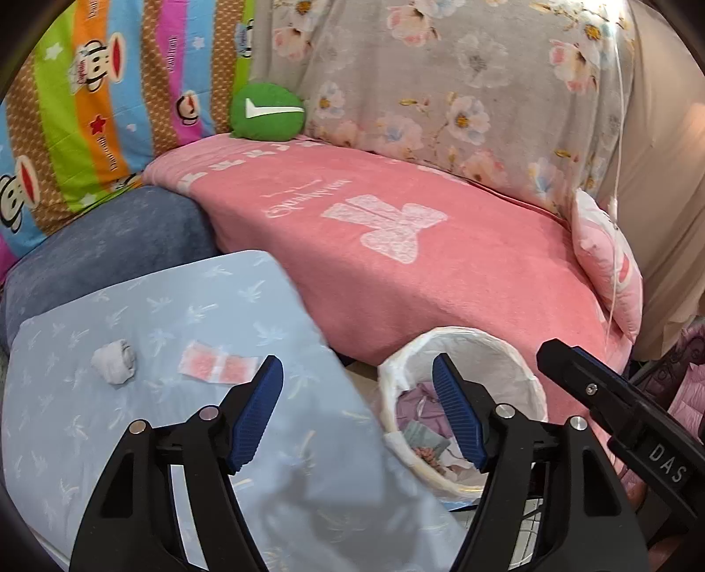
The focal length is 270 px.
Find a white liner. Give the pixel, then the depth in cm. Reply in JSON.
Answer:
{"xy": [485, 357], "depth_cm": 39.5}

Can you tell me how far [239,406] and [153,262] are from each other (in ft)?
2.314

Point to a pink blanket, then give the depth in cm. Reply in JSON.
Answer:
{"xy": [441, 264], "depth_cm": 47.2}

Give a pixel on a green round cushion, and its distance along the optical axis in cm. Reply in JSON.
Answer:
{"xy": [267, 112], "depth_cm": 94.7}

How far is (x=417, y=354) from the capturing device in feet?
1.218

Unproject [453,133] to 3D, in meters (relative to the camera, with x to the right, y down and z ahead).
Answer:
(0.335, -0.542, 0.804)

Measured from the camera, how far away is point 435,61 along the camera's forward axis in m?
0.650

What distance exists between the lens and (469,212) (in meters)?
0.666

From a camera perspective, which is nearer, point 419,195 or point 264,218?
point 264,218

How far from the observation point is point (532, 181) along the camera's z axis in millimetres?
747

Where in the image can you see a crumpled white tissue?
[114, 363]

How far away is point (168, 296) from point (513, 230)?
2.620 ft

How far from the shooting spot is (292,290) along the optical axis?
43.3 cm

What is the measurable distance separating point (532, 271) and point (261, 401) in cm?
59.4

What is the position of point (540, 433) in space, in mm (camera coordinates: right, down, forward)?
(58, 47, 63)

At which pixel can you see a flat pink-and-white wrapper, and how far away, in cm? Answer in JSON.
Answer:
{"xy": [216, 366], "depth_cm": 29.1}

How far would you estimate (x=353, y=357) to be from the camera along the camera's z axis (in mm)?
549

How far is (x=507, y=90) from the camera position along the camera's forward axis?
60.1cm

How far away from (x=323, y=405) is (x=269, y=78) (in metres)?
1.341

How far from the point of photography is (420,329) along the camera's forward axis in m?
0.447

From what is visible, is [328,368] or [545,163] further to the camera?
[545,163]

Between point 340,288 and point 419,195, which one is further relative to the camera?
point 419,195

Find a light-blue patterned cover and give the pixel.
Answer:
[81, 447]
